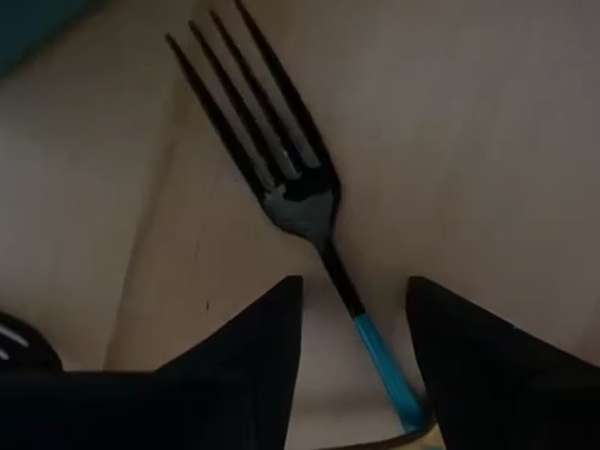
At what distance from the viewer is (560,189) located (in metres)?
0.095

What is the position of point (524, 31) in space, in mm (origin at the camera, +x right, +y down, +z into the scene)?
(52, -45, 90)

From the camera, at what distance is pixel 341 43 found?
0.309ft

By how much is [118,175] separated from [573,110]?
0.111 meters

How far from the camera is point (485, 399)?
2.55 inches

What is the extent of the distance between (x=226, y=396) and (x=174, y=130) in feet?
0.238

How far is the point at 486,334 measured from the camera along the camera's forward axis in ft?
0.230

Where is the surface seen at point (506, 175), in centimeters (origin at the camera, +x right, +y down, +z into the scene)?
(5.0, -1.2, 9.6)

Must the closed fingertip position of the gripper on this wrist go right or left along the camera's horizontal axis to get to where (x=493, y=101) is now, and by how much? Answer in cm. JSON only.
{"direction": "right", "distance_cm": 2.9}

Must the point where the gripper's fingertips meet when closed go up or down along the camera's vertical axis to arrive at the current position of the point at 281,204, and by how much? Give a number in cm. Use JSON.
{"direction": "up", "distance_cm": 2.5}

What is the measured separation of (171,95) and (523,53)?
83mm

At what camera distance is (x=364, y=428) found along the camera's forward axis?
0.357 ft

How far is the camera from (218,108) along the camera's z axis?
99 millimetres

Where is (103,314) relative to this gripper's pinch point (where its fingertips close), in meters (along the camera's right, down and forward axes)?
(-0.069, 0.004, 0.001)

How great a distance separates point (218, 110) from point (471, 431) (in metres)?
0.087

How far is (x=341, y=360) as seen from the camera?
10.6 cm

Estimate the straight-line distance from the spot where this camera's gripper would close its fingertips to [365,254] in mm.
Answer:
15

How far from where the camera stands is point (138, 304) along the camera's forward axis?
108mm

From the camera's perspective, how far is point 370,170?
0.322 ft

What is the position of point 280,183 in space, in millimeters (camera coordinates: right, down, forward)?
(-5, -10, 100)

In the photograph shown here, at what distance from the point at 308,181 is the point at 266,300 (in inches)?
1.21
